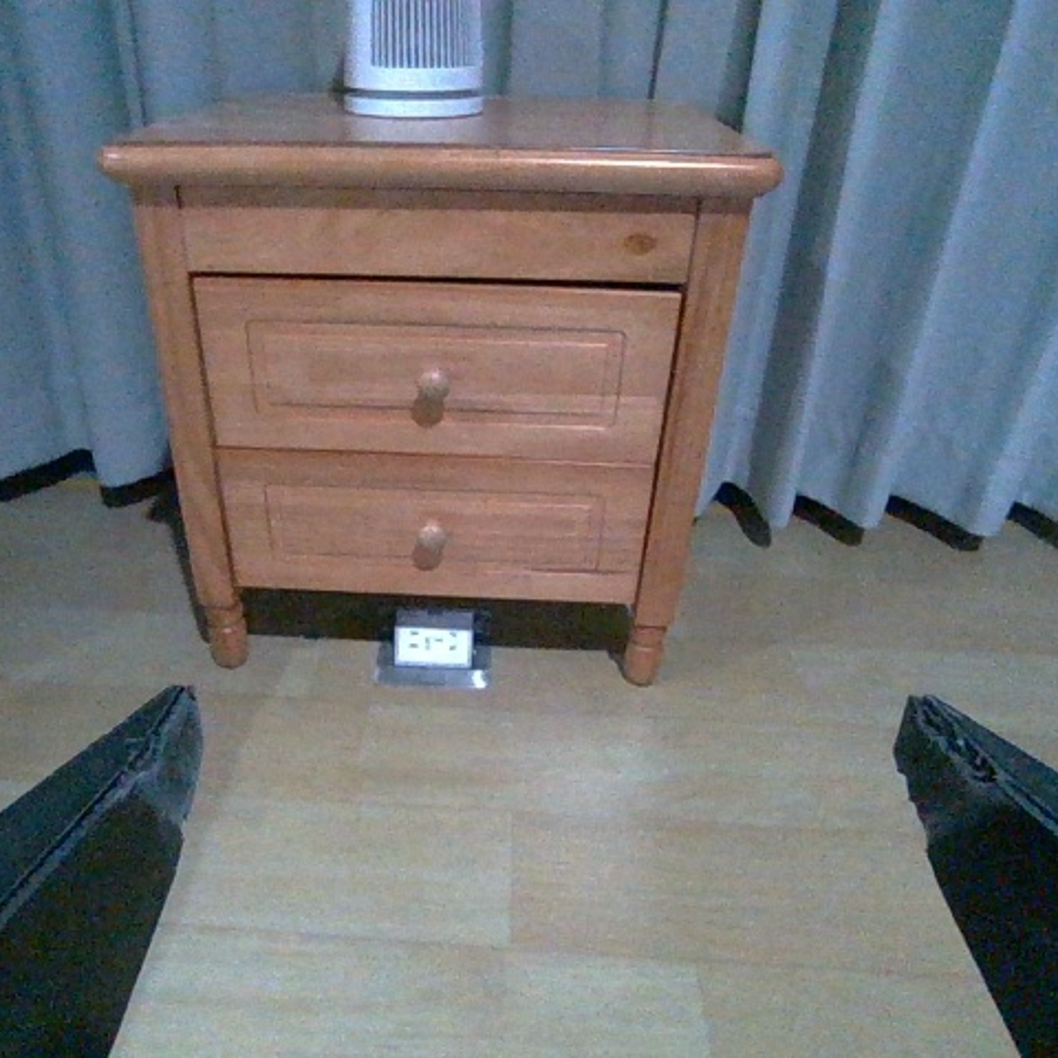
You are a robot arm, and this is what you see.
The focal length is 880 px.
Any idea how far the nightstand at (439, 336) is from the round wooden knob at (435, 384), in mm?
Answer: 37 mm
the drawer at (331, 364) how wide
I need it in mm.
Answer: 133 mm
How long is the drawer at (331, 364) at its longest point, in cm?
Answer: 36.2 cm
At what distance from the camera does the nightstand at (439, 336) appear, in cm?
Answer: 67.0 cm
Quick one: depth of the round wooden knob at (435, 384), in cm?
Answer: 68.2 cm
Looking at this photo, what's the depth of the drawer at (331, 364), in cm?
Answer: 68.2 cm
